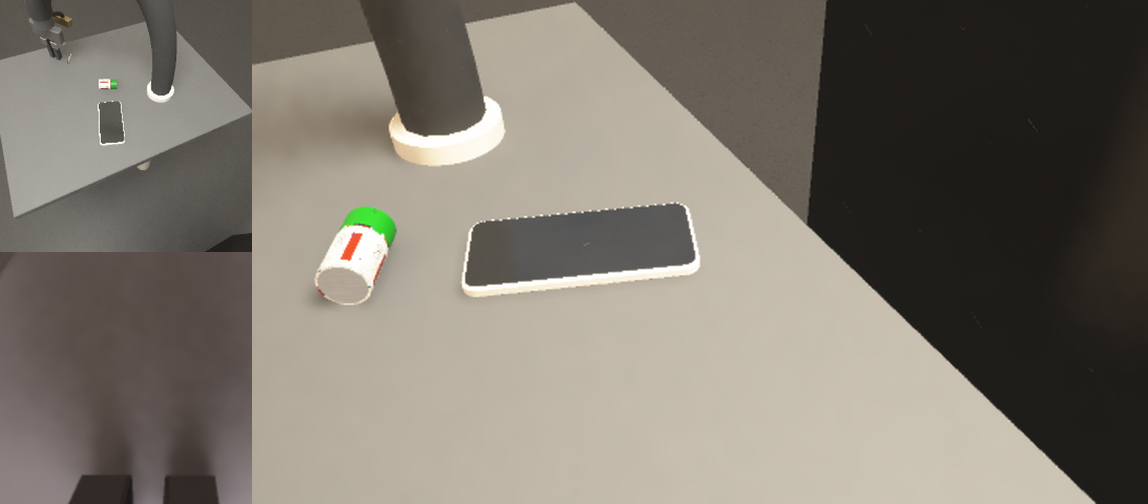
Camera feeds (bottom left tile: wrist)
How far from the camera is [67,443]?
12.6 cm

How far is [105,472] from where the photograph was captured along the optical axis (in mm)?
124

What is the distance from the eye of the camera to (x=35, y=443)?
13.0cm

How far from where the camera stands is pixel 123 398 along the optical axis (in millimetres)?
119

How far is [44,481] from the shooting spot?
131 mm

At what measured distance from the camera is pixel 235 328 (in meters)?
0.107
